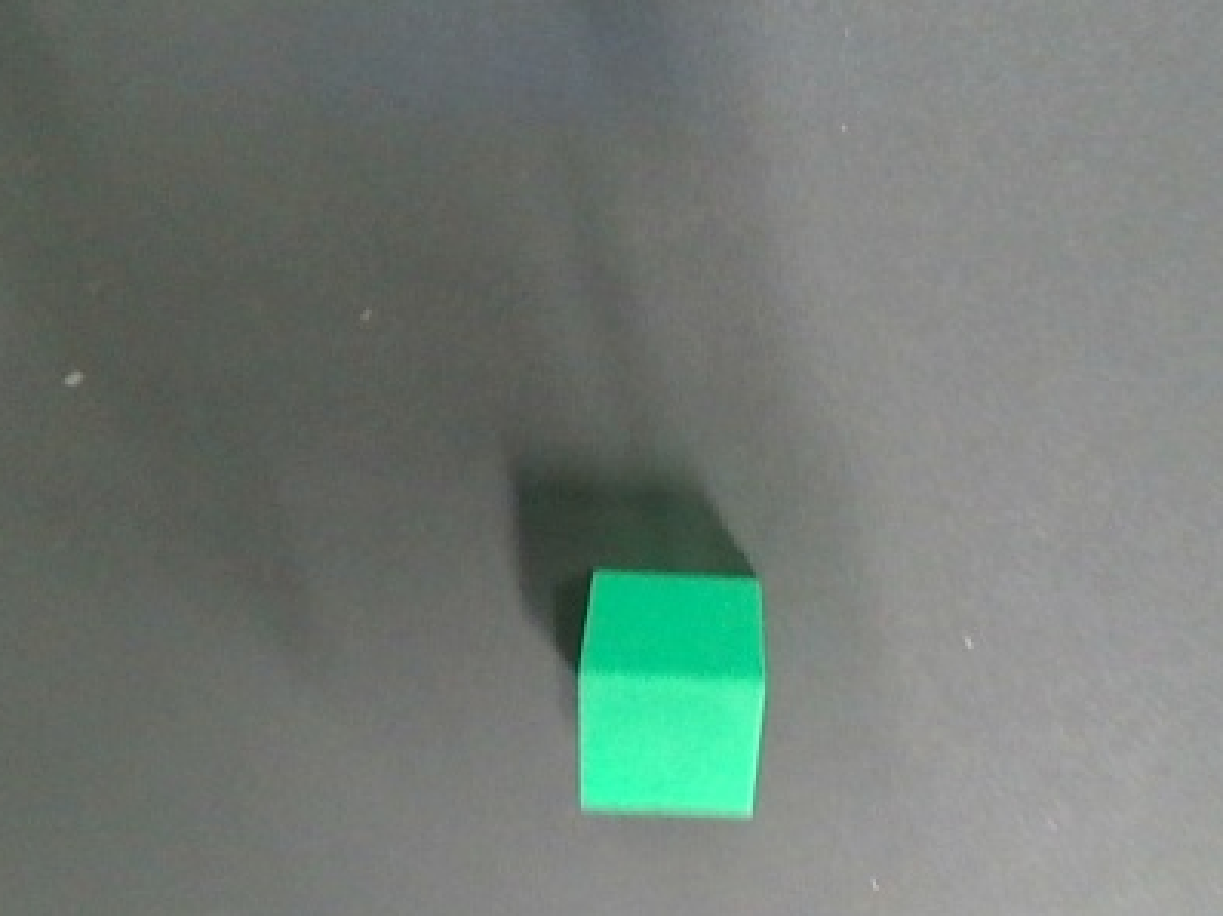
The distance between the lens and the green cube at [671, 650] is 0.226 meters.
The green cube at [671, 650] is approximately 0.034 meters in width.
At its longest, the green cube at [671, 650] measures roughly 0.048 meters.
